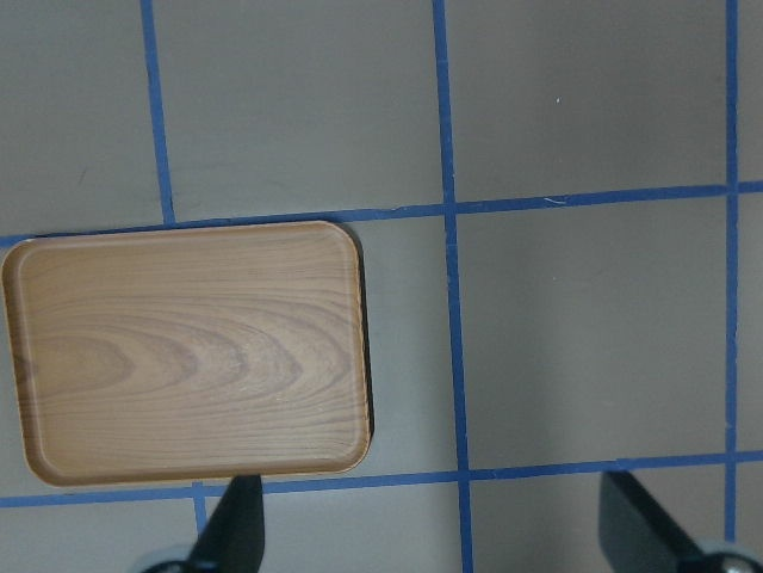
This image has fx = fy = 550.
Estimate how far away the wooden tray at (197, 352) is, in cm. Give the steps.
Actual span ~ 31.1 cm
Opposite edges: (14, 364), (363, 344)
Span in pixels = sqrt((363 - 14)**2 + (364 - 344)**2) = 350 px
Depth = focal length * actual span / span in pixels = 550 * 31.1 / 350 = 48.9 cm
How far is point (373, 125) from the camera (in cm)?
47.2
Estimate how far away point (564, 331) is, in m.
0.49
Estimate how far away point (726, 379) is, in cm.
49.4
